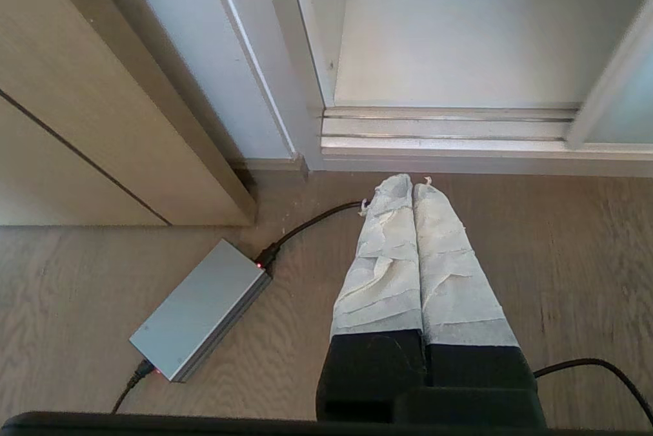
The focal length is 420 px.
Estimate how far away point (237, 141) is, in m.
0.708
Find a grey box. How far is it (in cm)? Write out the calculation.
Pixel: (177, 338)
Opposite edges: (153, 363), (249, 260)
Apparent size = sqrt((249 - 153)^2 + (363 - 260)^2) = 141 px
Real size ≈ 21.0 cm
Depth = focal length * real size / apparent size = 420 * 21.0 / 141 = 62.6 cm
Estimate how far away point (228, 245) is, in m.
0.704
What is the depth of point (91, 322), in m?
0.724
